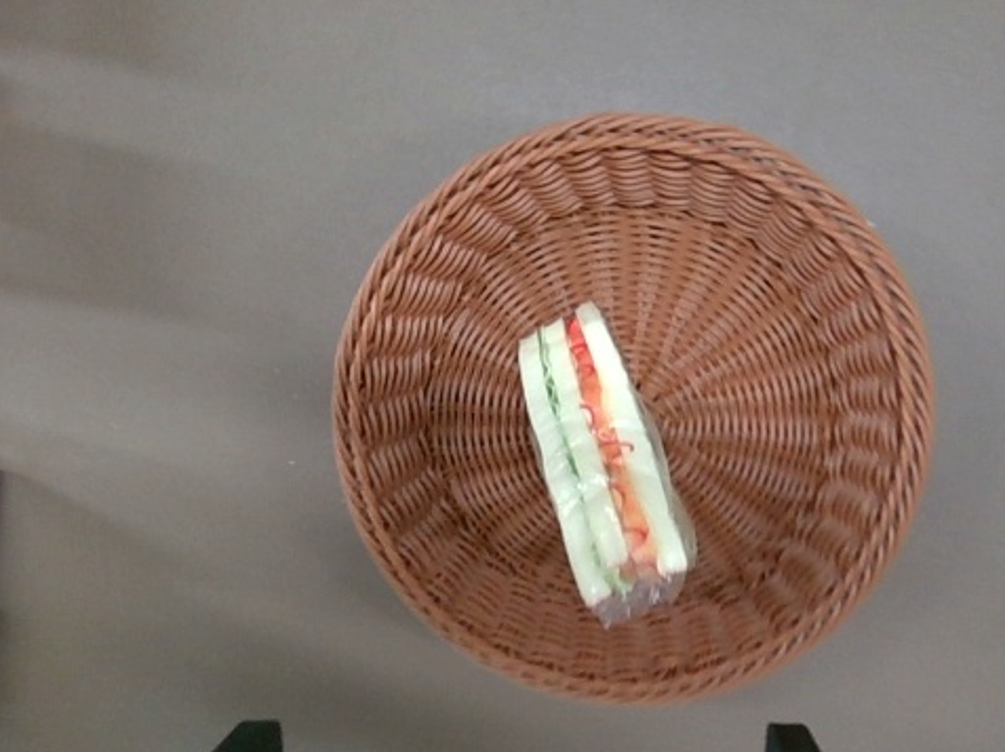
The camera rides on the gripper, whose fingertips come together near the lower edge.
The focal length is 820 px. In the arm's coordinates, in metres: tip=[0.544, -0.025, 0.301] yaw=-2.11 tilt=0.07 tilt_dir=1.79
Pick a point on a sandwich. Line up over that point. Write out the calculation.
Sandwich: pixel (601, 468)
Going straight down, the gripper lands at: (584, 496)
Error right in the image ≈ 0.007 m
Error up in the image ≈ 0.011 m
Image right, in the arm's axes = (cos(yaw), sin(yaw)) = (cos(-2.11), sin(-2.11)) = (-0.513, -0.858)
Image up, in the arm's axes = (-sin(yaw), cos(yaw)) = (0.858, -0.513)
Move = error right * image right + error up * image up = 0.007 * (-0.513, -0.858) + 0.011 * (0.858, -0.513) = (0.006, -0.012) m
Goal = tip + move = (0.544, -0.025) + (0.006, -0.012) = (0.550, -0.037) m
Length of the move = sqrt(0.006^2 + (-0.012)^2) = 0.013 m
Lined up already (within 0.02 m)? 0.013 < 0.02, so yes
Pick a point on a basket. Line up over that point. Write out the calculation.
Basket: pixel (795, 272)
Going straight down, the gripper lands at: (584, 496)
Error right in the image ≈ 0.103 m
Error up in the image ≈ 0.097 m
Image right, in the arm's axes = (cos(yaw), sin(yaw)) = (cos(-2.11), sin(-2.11)) = (-0.513, -0.858)
Image up, in the arm's axes = (-sin(yaw), cos(yaw)) = (0.858, -0.513)
Move = error right * image right + error up * image up = 0.103 * (-0.513, -0.858) + 0.097 * (0.858, -0.513) = (0.030, -0.138) m
Goal = tip + move = (0.544, -0.025) + (0.030, -0.138) = (0.574, -0.163) m
Length of the move = sqrt(0.030^2 + (-0.138)^2) = 0.141 m
Lined up already (within 0.02 m)? 0.141 >= 0.02, so no
